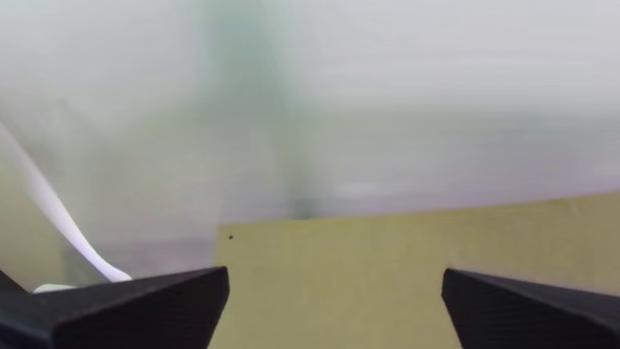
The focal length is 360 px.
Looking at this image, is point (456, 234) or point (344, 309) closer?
point (344, 309)

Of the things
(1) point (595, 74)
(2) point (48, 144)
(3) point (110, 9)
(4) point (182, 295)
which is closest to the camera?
(4) point (182, 295)

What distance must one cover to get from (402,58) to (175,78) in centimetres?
31.6

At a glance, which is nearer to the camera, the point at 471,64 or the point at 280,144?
the point at 471,64

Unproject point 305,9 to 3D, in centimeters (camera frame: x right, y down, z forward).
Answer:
(-0.8, -20.4, 41.6)

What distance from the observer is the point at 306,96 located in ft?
1.685

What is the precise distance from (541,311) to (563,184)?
29.43 inches

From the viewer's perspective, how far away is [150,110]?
505 millimetres

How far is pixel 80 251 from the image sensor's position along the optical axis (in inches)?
29.69

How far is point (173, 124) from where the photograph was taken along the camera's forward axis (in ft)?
1.730

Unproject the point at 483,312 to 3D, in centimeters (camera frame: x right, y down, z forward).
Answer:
(4.3, 3.5, 7.9)

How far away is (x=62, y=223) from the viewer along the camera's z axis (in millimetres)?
682

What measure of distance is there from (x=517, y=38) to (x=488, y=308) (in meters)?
0.487

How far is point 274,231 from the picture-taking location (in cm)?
58.5

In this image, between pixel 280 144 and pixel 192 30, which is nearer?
pixel 192 30

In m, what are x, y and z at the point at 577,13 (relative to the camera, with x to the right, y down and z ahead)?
(0.383, -0.241, 0.380)

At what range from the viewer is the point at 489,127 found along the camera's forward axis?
1.783 feet

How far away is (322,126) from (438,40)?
8.54 inches

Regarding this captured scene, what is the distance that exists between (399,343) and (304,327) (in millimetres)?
131

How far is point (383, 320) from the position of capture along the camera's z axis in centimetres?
45.4

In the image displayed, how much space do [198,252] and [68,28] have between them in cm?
54.4

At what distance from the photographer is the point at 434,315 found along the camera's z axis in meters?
0.445

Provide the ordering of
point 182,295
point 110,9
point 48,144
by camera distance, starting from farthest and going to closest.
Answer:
point 48,144
point 110,9
point 182,295
